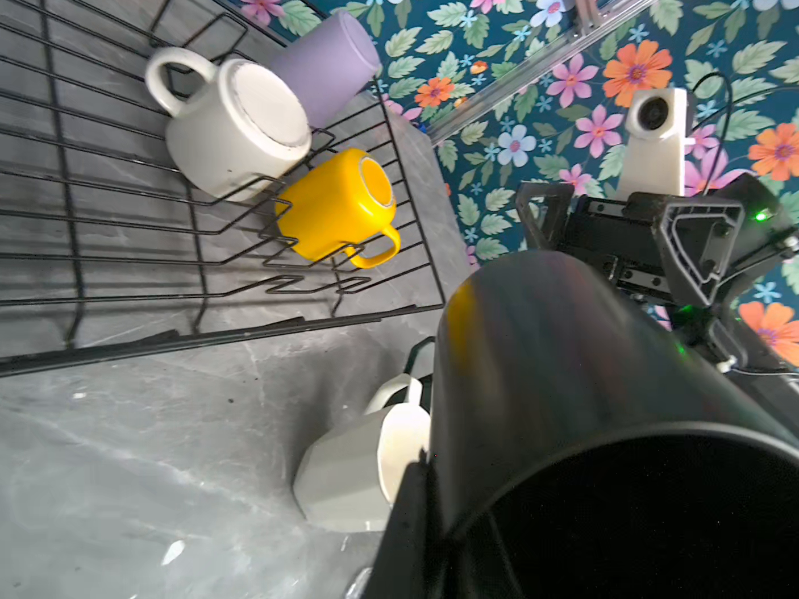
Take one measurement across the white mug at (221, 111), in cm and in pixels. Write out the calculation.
Actual size: about 10.2 cm
Edge pixels: (168, 150), (273, 73)
Size in pixels = sqrt((273 - 168)^2 + (150 - 73)^2) = 130 px
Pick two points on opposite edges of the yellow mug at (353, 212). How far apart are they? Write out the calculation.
Actual size: about 11.3 cm
Edge pixels: (292, 249), (392, 189)
Size in pixels = sqrt((392 - 292)^2 + (249 - 189)^2) = 117 px
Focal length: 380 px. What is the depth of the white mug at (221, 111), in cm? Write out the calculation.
Distance = focal length * actual size / size in pixels = 380 * 10.2 / 130 = 29.8 cm
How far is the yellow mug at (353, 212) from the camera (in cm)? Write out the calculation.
Distance = focal length * actual size / size in pixels = 380 * 11.3 / 117 = 36.7 cm
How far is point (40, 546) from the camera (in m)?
0.20
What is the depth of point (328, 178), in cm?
35.1
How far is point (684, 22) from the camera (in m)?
0.71
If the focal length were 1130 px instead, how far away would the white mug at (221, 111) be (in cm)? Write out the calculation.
Distance = focal length * actual size / size in pixels = 1130 * 10.2 / 130 = 88.7 cm
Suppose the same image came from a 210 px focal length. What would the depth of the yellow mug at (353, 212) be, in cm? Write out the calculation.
Distance = focal length * actual size / size in pixels = 210 * 11.3 / 117 = 20.3 cm
